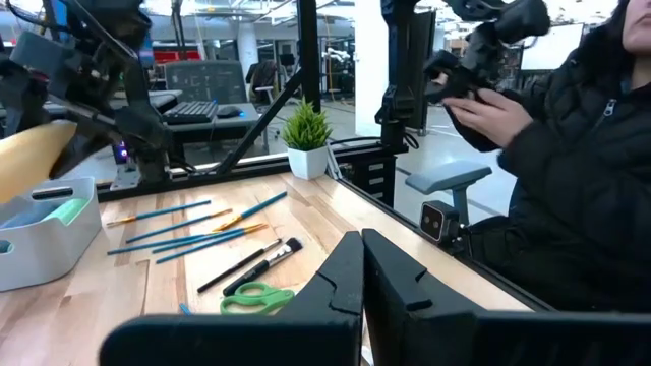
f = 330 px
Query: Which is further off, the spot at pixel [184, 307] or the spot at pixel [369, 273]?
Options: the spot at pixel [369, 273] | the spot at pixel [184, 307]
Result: the spot at pixel [184, 307]
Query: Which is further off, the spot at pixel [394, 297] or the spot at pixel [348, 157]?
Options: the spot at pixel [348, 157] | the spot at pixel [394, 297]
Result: the spot at pixel [348, 157]
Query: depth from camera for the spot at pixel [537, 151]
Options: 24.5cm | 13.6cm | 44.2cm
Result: 44.2cm
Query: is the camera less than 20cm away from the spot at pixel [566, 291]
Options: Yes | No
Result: No
